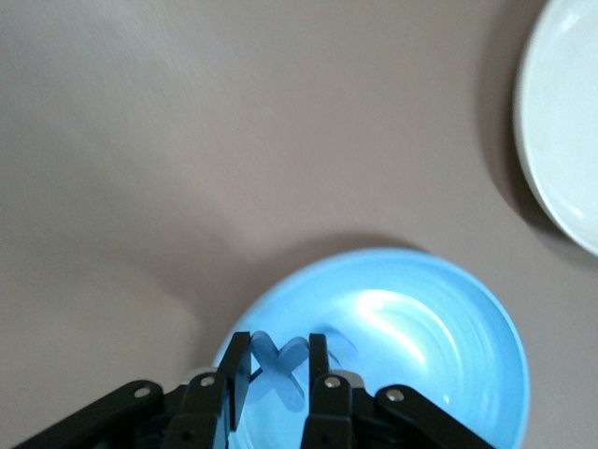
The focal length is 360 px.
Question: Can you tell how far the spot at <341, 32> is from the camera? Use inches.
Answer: Roughly 8.1 in.

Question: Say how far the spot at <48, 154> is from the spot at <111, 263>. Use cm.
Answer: Roughly 6.6 cm in a straight line.

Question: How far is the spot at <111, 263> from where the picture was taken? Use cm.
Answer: About 20.2 cm from the camera.

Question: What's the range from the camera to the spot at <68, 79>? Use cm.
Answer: Maybe 18.8 cm.

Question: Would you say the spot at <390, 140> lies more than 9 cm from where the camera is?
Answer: Yep.

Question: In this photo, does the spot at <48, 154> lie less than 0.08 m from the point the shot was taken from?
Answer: Nope.

